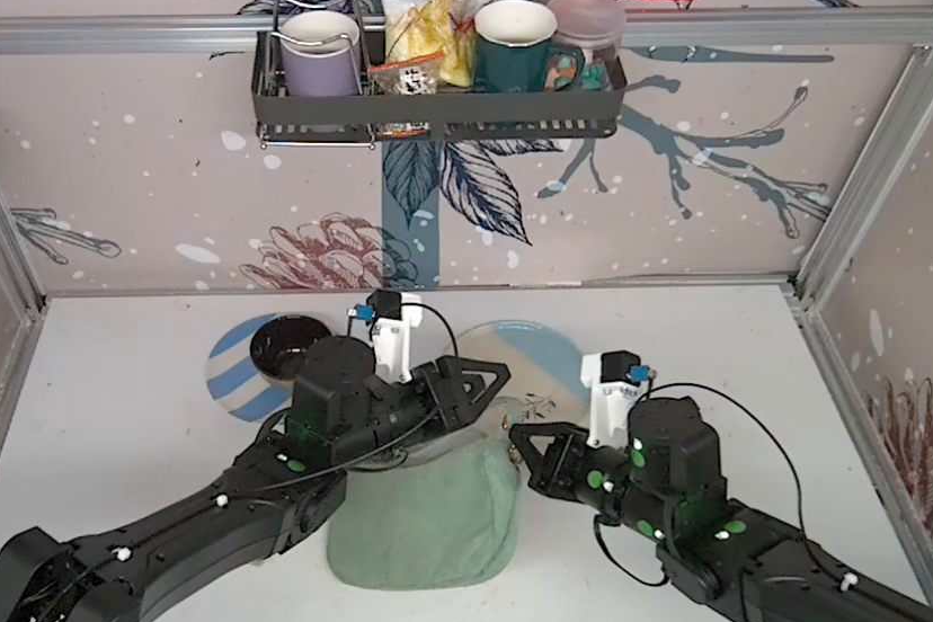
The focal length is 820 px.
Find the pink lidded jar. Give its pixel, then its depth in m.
(591, 23), 0.860 m
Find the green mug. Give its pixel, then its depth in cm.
(517, 44), 81.3 cm
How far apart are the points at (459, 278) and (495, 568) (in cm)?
57.4
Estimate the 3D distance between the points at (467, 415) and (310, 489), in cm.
16.6
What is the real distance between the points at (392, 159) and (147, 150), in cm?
33.3
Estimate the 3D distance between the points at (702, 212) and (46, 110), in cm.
93.3
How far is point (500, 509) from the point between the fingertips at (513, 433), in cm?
8.4
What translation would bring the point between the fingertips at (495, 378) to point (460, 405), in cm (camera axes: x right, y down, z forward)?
-4.2, 2.2, -7.3
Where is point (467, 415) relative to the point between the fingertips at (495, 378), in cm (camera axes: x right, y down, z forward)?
-3.6, 3.1, -7.4
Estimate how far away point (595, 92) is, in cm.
90.0
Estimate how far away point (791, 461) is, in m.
0.73
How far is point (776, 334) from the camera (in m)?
1.20
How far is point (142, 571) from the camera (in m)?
0.50
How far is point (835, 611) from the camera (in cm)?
53.8
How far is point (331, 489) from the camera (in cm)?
66.2
